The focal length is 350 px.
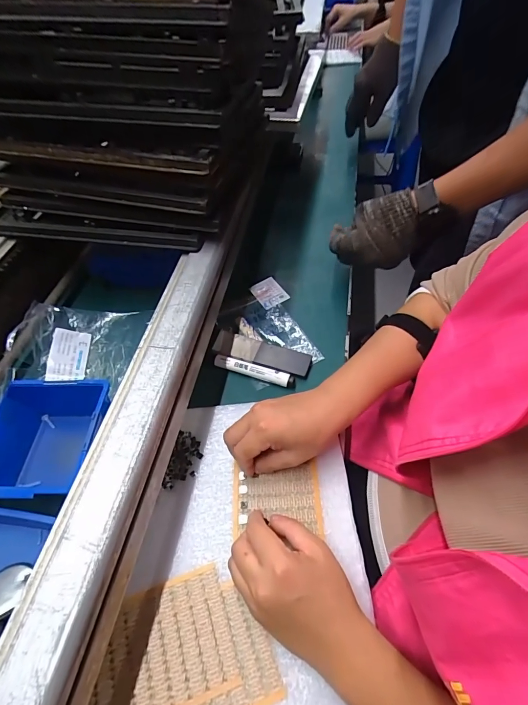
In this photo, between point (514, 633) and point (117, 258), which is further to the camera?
point (117, 258)

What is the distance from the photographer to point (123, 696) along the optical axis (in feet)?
0.88

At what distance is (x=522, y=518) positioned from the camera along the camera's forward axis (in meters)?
0.22

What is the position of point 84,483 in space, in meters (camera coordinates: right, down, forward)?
(-0.135, 0.099, 0.262)

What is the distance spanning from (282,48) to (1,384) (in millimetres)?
651

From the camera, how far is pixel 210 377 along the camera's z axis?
1.441 feet

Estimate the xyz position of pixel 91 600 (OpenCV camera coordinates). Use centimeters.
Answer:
(-11.1, 15.8, 22.2)

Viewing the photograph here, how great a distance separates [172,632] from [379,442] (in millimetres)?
272

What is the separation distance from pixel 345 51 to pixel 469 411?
1.51 metres

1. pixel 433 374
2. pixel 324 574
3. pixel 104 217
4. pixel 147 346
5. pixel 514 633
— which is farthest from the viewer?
pixel 104 217

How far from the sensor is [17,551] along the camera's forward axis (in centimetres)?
33.4

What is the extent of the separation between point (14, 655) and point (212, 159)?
0.41 m

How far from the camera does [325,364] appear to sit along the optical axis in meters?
0.45

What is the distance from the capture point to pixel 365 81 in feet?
2.97

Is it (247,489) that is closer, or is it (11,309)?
(247,489)

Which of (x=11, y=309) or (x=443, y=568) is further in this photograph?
(x=11, y=309)

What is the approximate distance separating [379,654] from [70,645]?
0.20 m

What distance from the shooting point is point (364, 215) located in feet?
2.11

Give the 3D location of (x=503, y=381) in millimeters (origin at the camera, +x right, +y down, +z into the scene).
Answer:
(155, 19, 225)

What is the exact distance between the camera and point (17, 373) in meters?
0.44

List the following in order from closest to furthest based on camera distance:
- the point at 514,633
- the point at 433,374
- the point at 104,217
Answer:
the point at 514,633 < the point at 433,374 < the point at 104,217

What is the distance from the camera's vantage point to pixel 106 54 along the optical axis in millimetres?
321

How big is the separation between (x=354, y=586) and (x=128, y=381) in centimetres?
27.0
